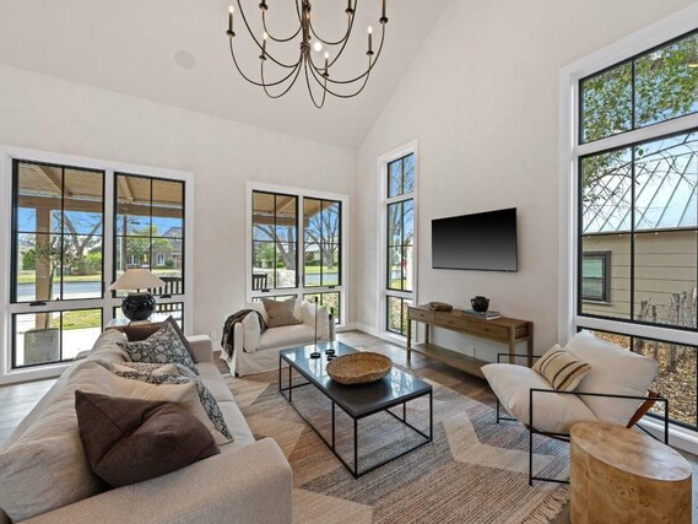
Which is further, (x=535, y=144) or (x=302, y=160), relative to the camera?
(x=302, y=160)

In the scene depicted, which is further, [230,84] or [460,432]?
[230,84]

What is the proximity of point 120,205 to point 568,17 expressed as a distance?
516cm

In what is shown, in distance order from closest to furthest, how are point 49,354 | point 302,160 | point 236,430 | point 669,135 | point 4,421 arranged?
point 236,430
point 669,135
point 4,421
point 49,354
point 302,160

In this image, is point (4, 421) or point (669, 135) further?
point (4, 421)

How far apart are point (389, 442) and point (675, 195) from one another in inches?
109

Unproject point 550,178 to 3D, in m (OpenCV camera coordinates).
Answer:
(1.89, -0.78, 2.86)

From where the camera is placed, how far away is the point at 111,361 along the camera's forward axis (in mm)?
1789

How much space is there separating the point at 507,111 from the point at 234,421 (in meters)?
3.67

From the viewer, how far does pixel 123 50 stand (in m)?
3.57

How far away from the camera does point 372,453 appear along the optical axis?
2129 mm

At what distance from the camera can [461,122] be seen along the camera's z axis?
3.73 metres

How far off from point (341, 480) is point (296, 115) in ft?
15.0

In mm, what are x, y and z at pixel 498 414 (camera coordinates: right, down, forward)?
(1225, 1238, 2505)

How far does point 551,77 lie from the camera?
285 cm

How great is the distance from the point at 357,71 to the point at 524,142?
2.51 m

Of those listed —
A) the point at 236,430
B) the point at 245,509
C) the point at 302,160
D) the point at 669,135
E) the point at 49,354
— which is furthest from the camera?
the point at 302,160

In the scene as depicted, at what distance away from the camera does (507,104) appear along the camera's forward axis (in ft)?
10.6

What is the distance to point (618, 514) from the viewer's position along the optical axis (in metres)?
1.32

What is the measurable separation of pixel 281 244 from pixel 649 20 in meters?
4.61

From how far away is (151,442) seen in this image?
3.43ft

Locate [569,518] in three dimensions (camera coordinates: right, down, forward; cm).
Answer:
(115, 133, 157)

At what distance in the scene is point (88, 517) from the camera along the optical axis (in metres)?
0.94
